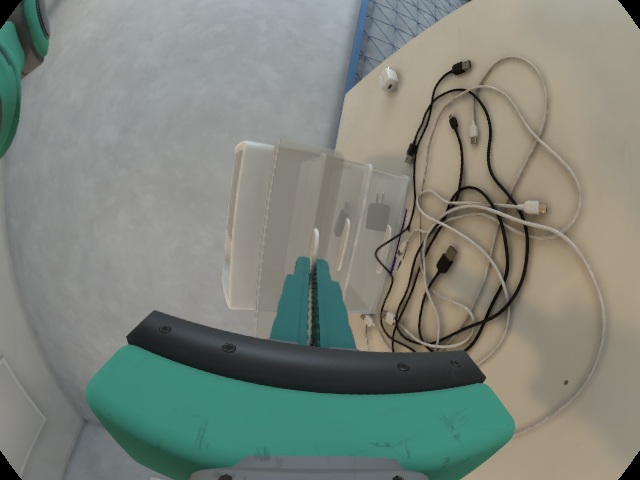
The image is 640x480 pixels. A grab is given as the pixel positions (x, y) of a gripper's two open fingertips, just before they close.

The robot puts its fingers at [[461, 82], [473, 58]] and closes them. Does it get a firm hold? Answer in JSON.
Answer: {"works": false, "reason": "slips"}

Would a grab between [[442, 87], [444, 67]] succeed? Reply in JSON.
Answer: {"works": false, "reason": "slips"}

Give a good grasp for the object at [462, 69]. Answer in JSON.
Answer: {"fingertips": [[455, 61], [456, 82]]}

